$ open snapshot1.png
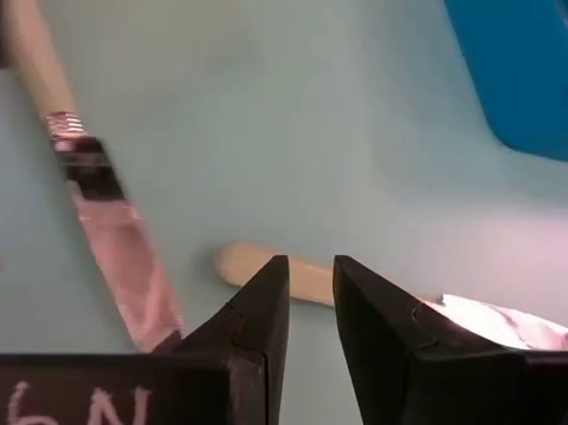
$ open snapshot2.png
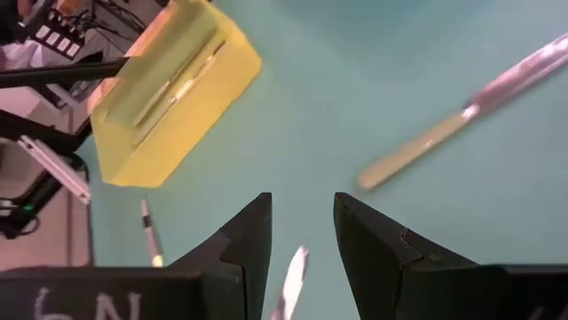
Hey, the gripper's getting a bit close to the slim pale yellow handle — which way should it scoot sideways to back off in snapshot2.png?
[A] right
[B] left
B
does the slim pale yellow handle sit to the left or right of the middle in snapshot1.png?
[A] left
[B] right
A
